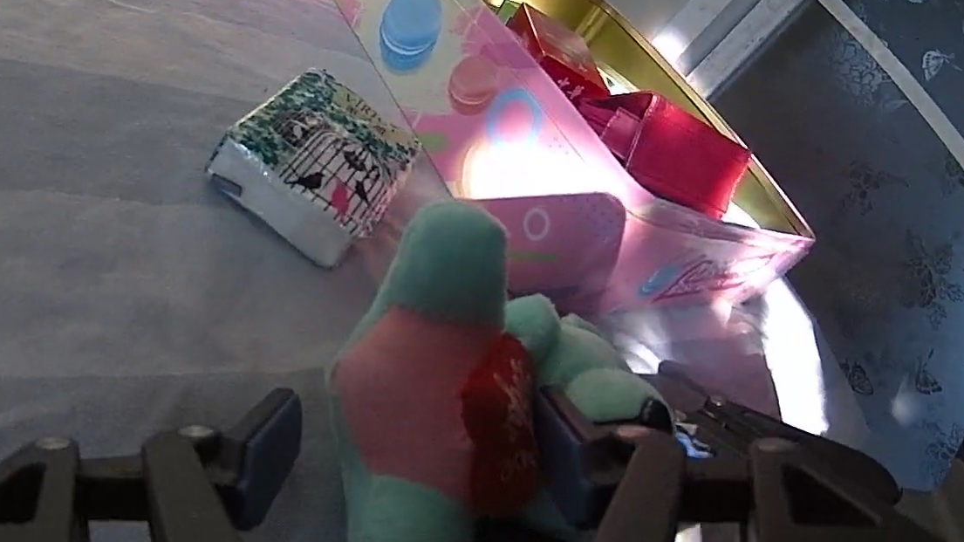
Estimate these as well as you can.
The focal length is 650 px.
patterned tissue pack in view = Yes
